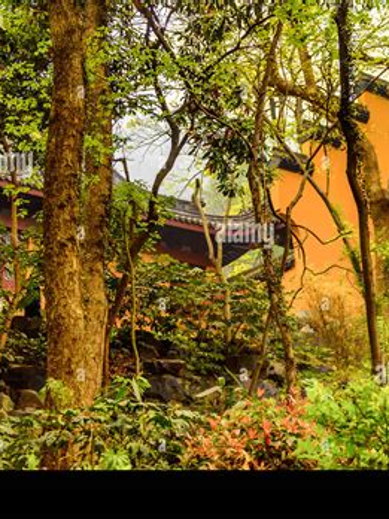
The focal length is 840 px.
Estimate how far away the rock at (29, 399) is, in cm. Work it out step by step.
Endpoints: (16, 402), (42, 402)
Actual size ≈ 24.4 cm
Size in the image = 42 − 16 = 26 px
Distance = focal length × actual size ÷ size in the image = 840 × 24.4 ÷ 26 = 788.3 cm
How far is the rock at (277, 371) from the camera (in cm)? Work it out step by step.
Endpoints: (275, 361), (276, 381)
Actual size ≈ 23.6 cm
Size in the image = √((276 − 275)² + (381 − 361)²) = 20 px
Distance = focal length × actual size ÷ size in the image = 840 × 23.6 ÷ 20 = 991.2 cm
